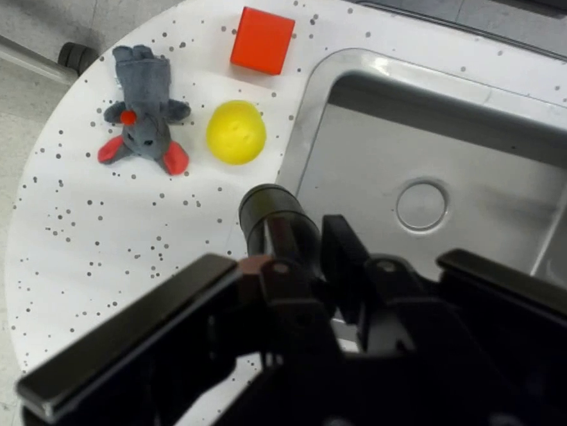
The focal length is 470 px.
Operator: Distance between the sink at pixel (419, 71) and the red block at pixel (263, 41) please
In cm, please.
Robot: Close to 9.9 cm.
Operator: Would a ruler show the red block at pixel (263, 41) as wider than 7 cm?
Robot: no
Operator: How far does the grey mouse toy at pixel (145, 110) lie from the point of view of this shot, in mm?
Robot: 250 mm or so.
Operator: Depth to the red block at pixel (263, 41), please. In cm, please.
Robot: Looks like 25.2 cm.
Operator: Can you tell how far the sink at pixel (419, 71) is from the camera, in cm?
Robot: Somewhere near 27.9 cm.
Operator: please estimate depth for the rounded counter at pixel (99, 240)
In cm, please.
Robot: It's about 30.6 cm away.
